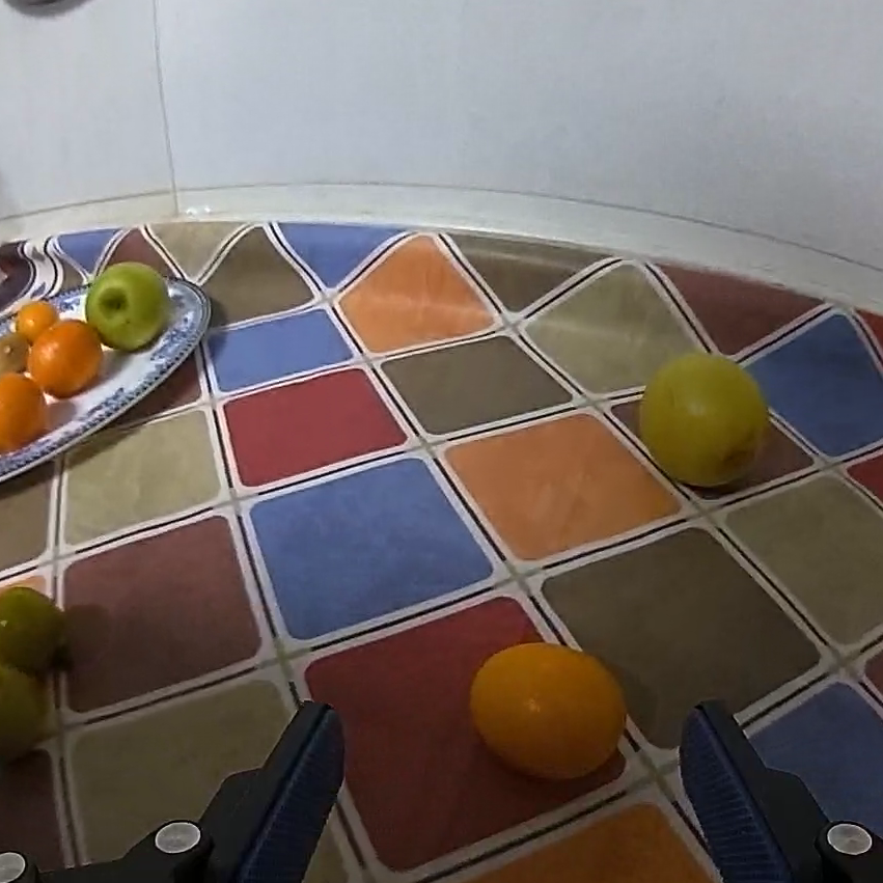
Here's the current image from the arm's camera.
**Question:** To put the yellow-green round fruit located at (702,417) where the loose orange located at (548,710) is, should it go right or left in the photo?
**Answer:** Left.

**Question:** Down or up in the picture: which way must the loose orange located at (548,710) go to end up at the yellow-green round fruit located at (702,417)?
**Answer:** Up.

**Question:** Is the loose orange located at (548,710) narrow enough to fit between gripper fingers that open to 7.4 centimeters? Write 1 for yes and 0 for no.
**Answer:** 1

